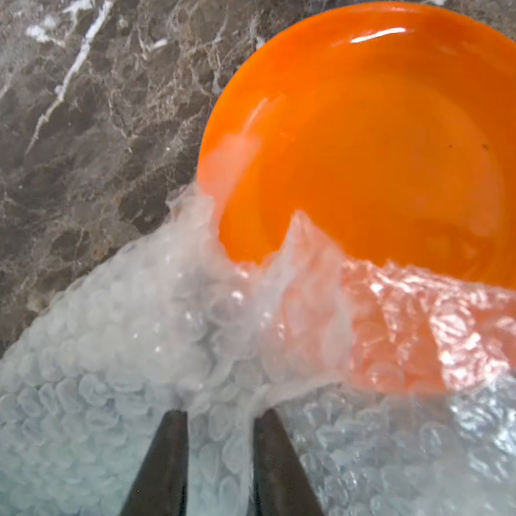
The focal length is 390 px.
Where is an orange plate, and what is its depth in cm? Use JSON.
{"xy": [416, 134], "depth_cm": 16.7}
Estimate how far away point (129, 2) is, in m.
0.216
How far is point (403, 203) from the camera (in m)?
0.160
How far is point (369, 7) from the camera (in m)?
0.169
